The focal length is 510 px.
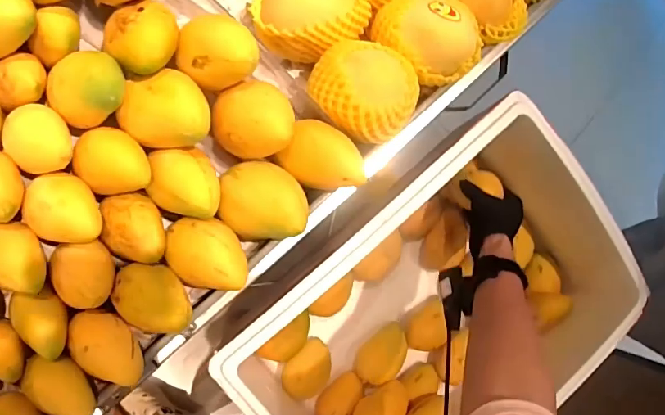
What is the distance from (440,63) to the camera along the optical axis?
0.462 m

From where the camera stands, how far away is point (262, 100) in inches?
16.18

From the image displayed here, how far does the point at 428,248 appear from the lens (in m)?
0.810

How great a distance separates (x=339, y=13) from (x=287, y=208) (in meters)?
0.185

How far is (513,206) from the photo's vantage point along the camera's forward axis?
2.276ft

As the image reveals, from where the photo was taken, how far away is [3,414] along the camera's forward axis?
392mm

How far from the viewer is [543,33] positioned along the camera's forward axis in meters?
1.492

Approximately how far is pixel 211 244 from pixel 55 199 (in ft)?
0.460

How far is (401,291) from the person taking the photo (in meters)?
0.835

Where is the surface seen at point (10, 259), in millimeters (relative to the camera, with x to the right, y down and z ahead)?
(-278, 38, 377)

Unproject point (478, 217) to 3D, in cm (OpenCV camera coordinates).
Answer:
(19.9, 0.8, 66.9)

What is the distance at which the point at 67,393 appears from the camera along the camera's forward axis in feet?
1.333

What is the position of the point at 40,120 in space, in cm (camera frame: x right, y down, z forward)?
(-24.3, -8.5, 38.1)

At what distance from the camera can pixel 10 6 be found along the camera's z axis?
1.086 ft
